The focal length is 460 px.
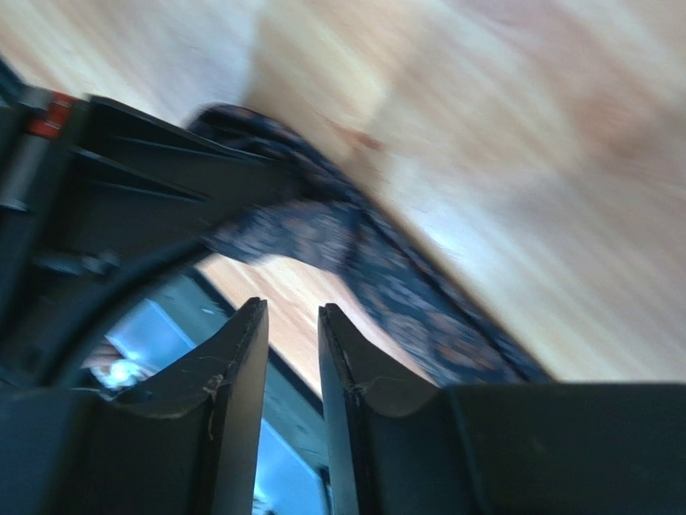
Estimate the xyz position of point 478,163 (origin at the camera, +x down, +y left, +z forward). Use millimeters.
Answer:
(-27, -38, 136)

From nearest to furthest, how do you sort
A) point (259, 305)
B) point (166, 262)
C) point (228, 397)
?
point (228, 397) < point (259, 305) < point (166, 262)

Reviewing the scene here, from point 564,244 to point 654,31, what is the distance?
0.057m

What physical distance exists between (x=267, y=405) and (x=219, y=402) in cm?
35.8

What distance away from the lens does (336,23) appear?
135mm

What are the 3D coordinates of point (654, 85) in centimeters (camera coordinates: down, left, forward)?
(-3.5, -6.3, 10.0)

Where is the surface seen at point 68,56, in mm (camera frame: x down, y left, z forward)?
(-119, 163, 255)

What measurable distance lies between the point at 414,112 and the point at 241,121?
0.073m

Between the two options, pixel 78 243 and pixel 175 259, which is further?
pixel 175 259

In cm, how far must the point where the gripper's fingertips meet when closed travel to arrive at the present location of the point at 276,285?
11.8

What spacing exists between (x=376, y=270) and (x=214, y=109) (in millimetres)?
92

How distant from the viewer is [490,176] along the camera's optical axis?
136 millimetres

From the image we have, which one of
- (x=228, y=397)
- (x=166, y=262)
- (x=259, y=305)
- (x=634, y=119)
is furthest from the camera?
(x=166, y=262)

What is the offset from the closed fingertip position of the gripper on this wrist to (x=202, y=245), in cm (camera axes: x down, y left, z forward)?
(-2.1, 3.6, 2.1)

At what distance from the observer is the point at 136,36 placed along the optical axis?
0.201 metres

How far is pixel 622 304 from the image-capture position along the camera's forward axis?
0.447 feet

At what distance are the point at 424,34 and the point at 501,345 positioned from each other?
0.354 ft

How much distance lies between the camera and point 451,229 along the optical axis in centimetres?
15.7

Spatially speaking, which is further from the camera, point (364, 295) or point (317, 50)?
point (364, 295)

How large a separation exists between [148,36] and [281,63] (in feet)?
0.264

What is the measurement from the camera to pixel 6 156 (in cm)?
13.3

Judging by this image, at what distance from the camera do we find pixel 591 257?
13.3 cm

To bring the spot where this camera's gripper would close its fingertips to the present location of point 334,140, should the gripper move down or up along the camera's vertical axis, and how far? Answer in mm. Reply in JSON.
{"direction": "up", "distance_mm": 58}

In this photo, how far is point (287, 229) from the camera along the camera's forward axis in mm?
175

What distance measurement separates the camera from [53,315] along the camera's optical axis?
0.127m

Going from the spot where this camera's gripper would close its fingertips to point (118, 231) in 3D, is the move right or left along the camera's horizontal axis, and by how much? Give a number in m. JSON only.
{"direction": "left", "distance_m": 0.058}

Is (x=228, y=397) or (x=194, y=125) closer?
(x=228, y=397)
